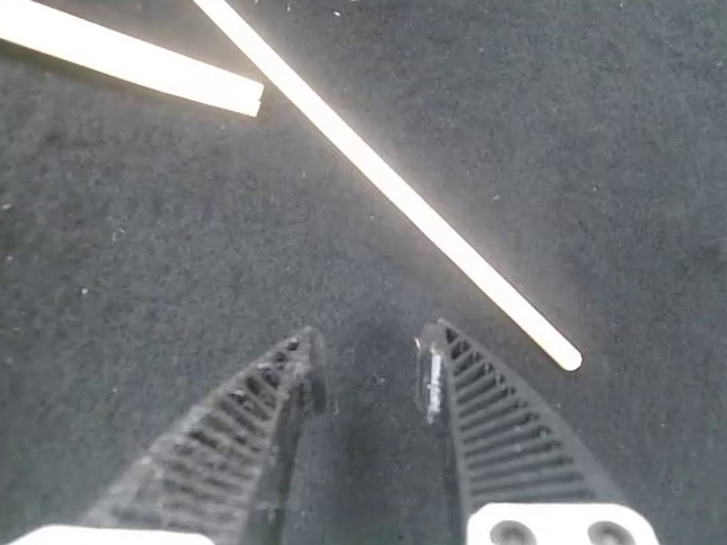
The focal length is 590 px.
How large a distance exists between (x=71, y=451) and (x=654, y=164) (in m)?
0.17

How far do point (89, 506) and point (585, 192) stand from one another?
0.15m

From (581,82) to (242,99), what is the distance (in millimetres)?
100

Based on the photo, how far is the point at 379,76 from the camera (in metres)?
0.17

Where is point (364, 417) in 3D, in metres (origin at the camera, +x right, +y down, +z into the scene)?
(0.000, 0.036, 0.147)

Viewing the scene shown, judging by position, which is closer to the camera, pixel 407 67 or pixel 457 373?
pixel 457 373

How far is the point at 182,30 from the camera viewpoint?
16.0 centimetres

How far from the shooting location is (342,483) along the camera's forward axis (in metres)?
0.14

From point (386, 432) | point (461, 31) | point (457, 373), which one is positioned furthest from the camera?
point (461, 31)

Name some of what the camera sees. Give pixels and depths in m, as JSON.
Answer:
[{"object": "slanted chopstick", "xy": [370, 170], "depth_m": 0.160}]

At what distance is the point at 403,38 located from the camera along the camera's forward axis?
0.17 m

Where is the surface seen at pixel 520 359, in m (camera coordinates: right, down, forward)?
(0.041, 0.023, 0.156)

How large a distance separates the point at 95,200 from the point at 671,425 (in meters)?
0.16

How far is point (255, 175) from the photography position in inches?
6.11

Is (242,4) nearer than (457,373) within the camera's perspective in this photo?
No

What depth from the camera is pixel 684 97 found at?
0.18m

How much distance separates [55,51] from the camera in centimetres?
15.3

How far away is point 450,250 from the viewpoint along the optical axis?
0.16 meters
